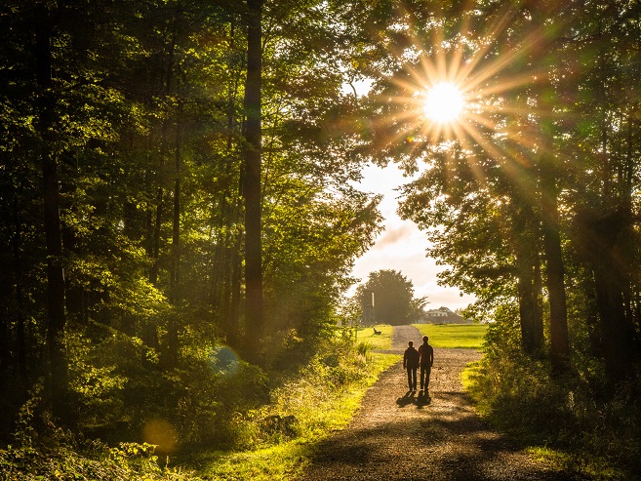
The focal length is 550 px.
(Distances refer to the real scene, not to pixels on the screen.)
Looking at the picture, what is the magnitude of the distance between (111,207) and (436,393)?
541 inches

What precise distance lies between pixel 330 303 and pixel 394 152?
1514 centimetres

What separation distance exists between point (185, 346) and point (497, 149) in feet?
36.5

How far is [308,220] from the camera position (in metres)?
26.2

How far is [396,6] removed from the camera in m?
17.3

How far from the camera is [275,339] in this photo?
2663 centimetres

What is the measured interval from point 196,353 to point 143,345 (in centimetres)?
153

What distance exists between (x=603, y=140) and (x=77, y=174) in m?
16.7

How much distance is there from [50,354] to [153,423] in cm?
259

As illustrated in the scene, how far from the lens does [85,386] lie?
1000cm

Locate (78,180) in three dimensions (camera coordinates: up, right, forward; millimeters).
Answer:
(1214, -4854, 11169)

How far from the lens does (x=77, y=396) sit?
995 centimetres

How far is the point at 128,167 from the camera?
12.8 meters

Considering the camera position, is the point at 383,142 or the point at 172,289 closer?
the point at 172,289

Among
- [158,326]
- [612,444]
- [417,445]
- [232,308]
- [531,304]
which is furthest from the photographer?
[531,304]

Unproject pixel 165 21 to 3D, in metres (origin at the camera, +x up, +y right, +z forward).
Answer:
(5.97, -4.23, 15.14)

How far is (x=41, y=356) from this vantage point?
11.7 m

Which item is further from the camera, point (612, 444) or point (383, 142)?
point (383, 142)

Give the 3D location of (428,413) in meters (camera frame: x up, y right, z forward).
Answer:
(-5.02, 3.15, 15.90)

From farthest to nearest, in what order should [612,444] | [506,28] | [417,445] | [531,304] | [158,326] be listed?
1. [531,304]
2. [506,28]
3. [158,326]
4. [417,445]
5. [612,444]

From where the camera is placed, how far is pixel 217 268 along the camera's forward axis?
22.8 m

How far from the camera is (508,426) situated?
43.6 feet

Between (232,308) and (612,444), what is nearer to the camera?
(612,444)
